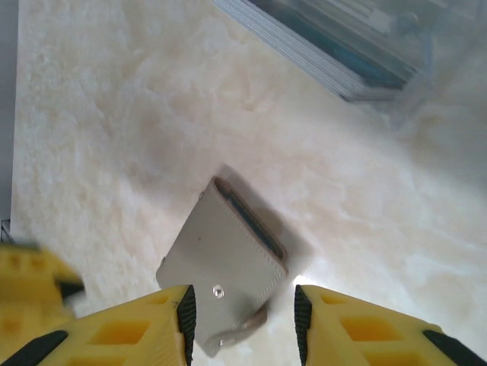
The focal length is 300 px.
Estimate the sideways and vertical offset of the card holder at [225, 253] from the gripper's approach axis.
0.012 m to the left, then 0.050 m down
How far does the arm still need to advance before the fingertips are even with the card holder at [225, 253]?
0.085 m
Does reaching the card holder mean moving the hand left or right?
left
